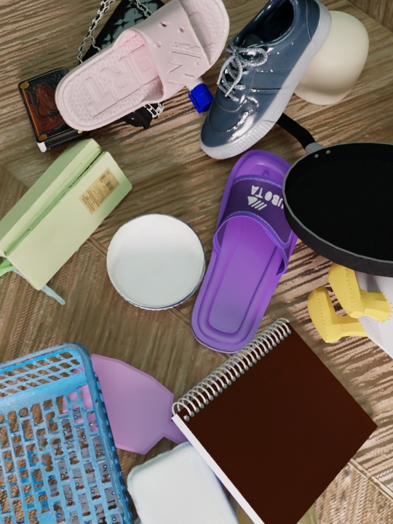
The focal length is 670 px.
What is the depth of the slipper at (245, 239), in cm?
81.3
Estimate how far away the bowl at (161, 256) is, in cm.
81.7
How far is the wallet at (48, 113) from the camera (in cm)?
87.2
